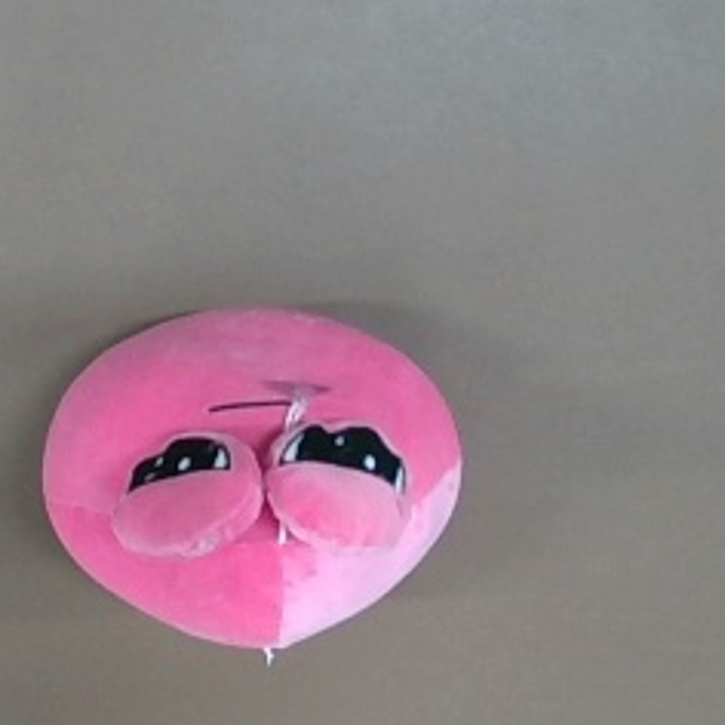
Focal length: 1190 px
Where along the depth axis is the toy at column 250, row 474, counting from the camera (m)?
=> 0.438 meters
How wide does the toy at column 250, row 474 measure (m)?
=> 0.176 meters
